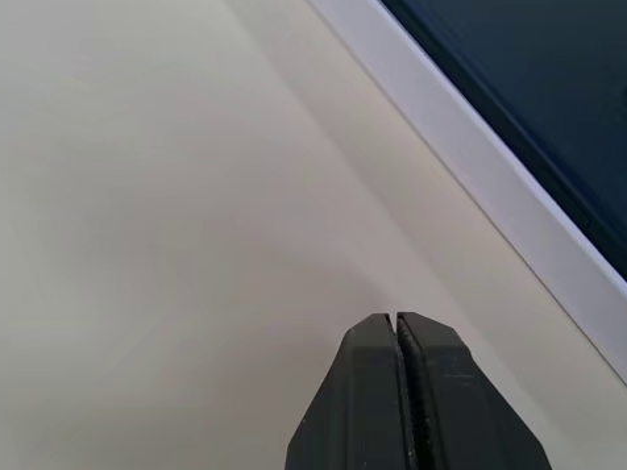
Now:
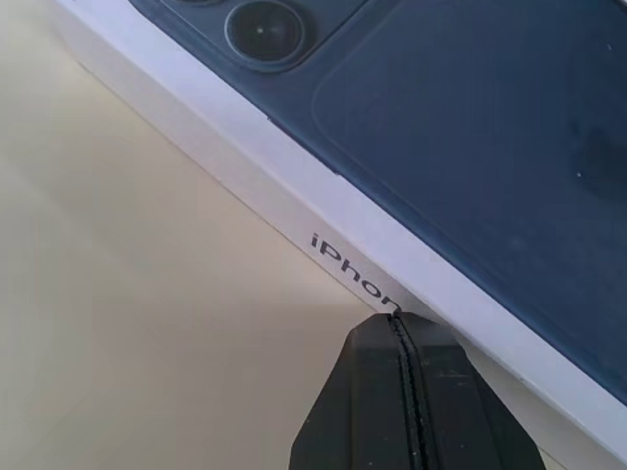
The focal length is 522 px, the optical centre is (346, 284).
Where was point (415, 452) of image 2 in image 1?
on the gripper
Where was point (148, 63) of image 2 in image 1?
out of view
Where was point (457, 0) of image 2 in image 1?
out of view
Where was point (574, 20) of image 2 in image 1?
out of view
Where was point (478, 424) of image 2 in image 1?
on the gripper
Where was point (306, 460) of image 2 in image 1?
on the gripper
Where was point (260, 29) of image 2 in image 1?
out of view
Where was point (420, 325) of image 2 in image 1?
on the gripper
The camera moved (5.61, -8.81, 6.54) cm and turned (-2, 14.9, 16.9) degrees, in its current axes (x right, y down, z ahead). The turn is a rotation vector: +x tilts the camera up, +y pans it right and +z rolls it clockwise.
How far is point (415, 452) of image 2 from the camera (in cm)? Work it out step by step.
Same point in image 1: it moves with the camera, so can't triangulate
Depth ≈ 6.2 cm
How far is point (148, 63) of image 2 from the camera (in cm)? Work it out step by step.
Same point in image 1: out of view, so can't triangulate
Depth ≈ 8.8 cm
